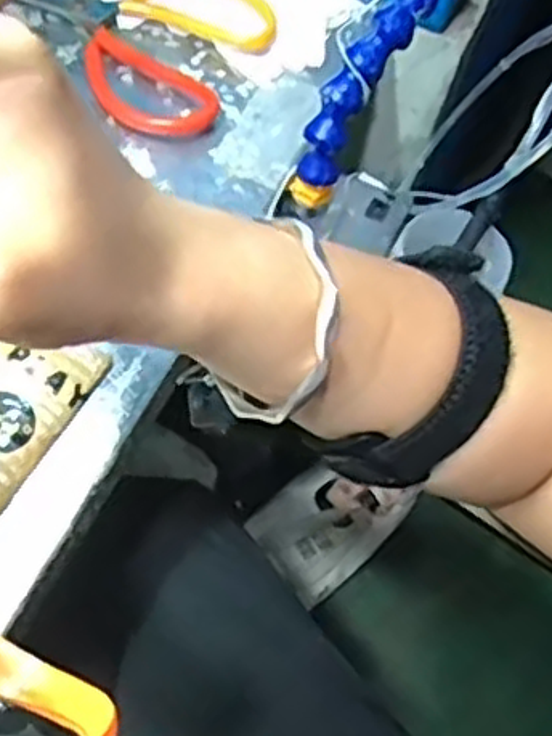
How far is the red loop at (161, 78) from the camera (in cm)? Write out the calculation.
Opposite edges: (84, 52), (214, 125)
Actual span ≈ 9.3 cm
Span in pixels = √((214 - 84)² + (125 - 52)²) = 149 px
Focal length ≈ 960 px
Depth = focal length × actual span / span in pixels = 960 × 9.3 / 149 = 59.9 cm
